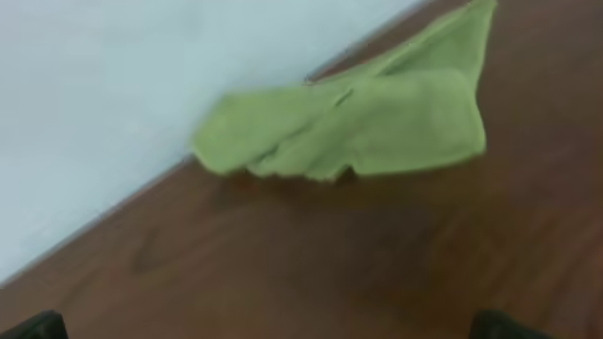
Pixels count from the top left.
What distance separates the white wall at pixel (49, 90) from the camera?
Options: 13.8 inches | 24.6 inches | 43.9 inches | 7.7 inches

13.8 inches

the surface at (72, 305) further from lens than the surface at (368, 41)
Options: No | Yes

No

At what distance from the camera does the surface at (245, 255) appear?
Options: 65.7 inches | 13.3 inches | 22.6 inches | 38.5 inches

13.3 inches

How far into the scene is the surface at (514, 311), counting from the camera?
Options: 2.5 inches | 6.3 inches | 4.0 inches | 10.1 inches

10.1 inches

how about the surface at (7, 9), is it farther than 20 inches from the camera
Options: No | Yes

No

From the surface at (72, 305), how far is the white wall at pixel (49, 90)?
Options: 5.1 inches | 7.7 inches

7.7 inches

